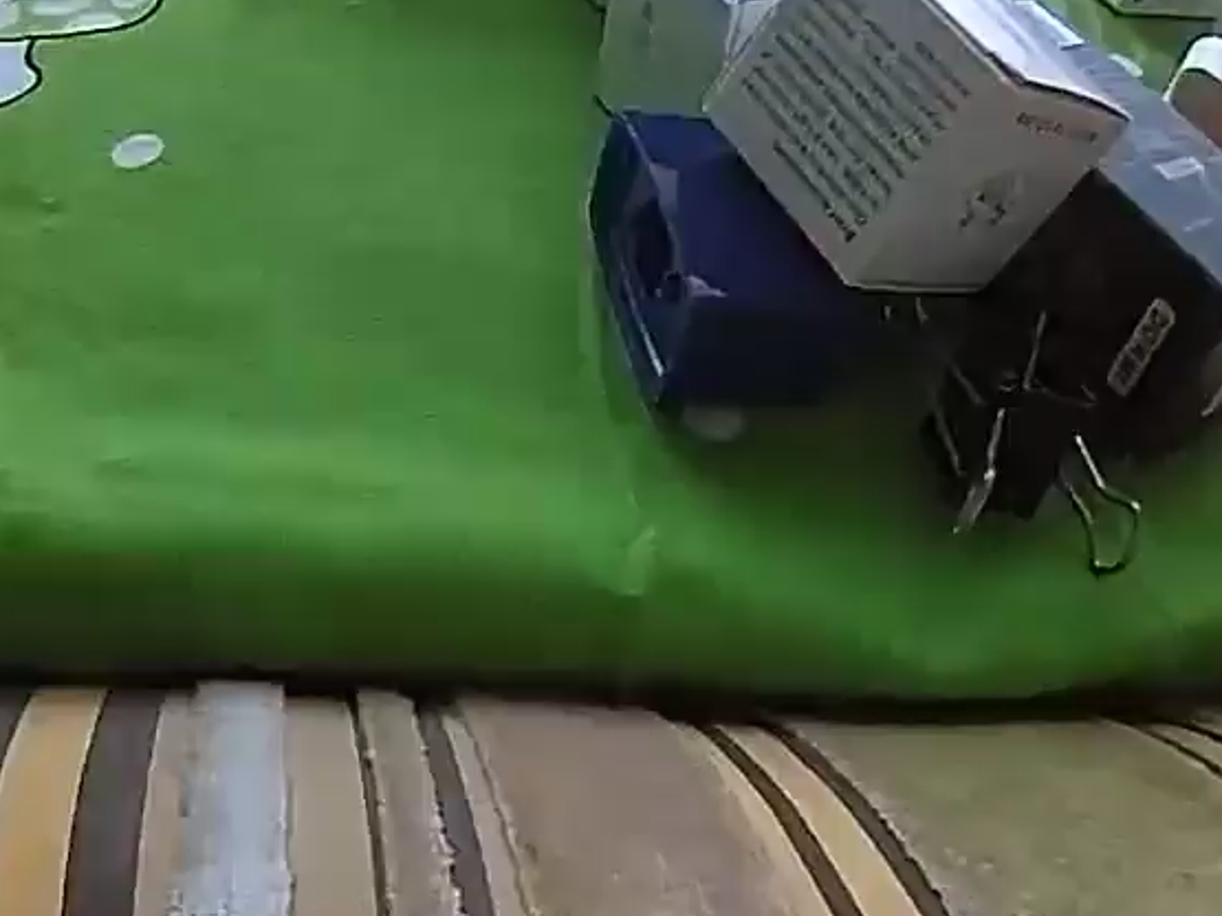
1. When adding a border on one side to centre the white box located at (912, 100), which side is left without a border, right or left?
Left
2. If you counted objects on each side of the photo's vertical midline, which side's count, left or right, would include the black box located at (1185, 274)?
Right
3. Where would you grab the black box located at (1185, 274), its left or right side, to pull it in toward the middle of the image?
Left
